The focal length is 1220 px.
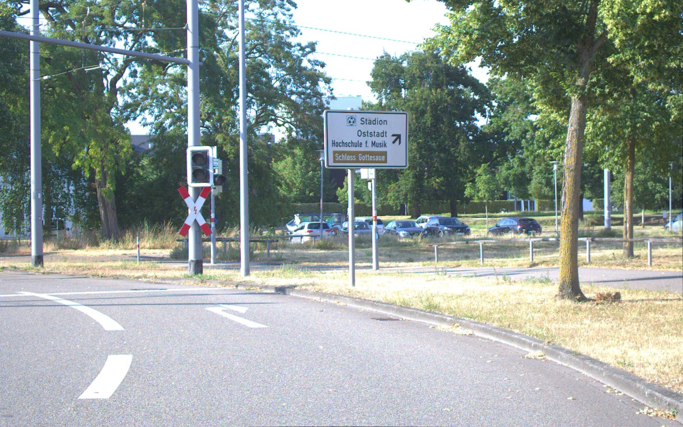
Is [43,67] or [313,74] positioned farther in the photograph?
[313,74]

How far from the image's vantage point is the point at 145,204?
201ft

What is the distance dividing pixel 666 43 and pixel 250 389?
27.3 feet

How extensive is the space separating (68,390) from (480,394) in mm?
3500

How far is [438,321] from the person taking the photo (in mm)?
17021

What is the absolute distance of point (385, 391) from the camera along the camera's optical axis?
1030 centimetres

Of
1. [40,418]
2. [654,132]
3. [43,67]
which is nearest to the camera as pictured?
[40,418]

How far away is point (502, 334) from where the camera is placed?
47.9ft

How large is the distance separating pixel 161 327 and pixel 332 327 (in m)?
2.32

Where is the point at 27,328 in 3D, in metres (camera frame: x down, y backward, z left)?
(1.60, -16.46, 4.20)

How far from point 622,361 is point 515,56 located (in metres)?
9.85

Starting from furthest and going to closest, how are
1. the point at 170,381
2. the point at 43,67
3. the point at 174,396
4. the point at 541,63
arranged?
the point at 43,67, the point at 541,63, the point at 170,381, the point at 174,396

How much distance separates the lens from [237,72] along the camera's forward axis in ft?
185

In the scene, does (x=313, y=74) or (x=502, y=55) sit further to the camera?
(x=313, y=74)

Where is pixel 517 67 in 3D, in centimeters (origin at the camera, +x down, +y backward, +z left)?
(-231, -1995, -293)

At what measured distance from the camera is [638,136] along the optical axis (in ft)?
99.4

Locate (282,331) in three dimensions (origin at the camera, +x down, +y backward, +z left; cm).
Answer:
(158, -1588, 73)

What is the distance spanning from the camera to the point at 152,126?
57.2 metres

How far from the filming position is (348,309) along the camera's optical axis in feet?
64.5

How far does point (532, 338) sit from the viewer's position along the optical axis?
13.7 metres

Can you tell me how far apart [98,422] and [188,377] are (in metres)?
2.47

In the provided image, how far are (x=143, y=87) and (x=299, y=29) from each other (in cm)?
841

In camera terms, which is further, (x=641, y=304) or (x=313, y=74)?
(x=313, y=74)
